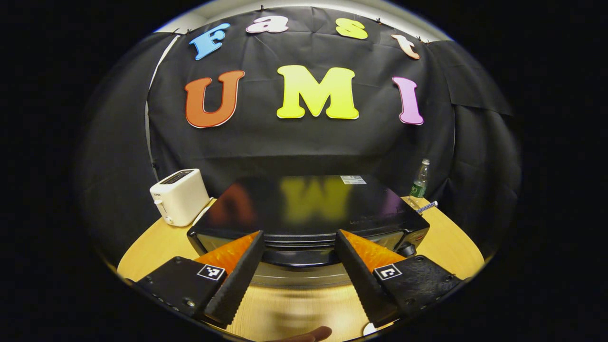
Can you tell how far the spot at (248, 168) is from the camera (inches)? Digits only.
23.6
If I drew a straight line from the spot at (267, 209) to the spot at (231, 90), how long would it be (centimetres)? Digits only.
59.6
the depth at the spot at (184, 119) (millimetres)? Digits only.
491
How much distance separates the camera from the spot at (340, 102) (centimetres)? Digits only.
55.3
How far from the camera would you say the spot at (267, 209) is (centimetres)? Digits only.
20.1
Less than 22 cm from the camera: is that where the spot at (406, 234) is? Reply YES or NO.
YES.
